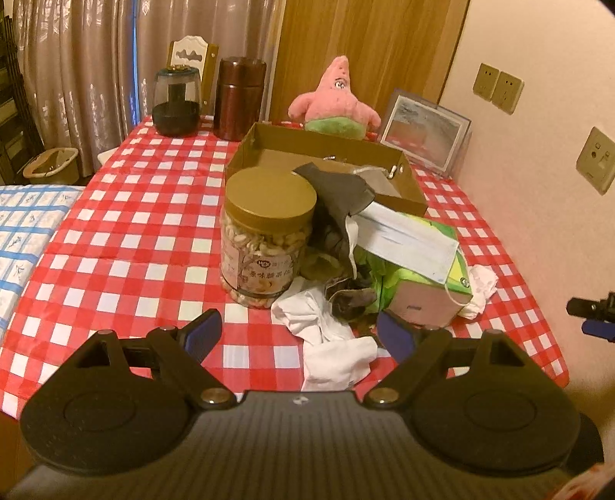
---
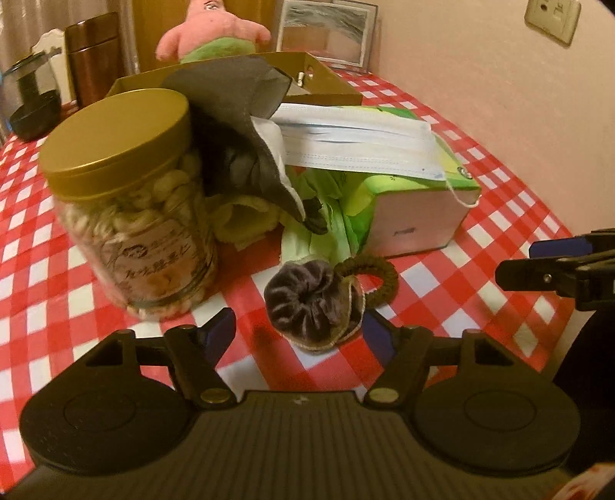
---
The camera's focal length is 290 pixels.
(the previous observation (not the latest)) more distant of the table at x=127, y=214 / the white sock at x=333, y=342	the table
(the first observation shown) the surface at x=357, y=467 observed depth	1.5 inches
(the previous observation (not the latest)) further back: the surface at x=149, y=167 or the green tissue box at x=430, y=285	the surface at x=149, y=167
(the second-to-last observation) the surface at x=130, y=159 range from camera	20.0 inches
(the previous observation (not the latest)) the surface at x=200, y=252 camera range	14.8 inches
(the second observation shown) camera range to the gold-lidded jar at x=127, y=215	4.8 inches
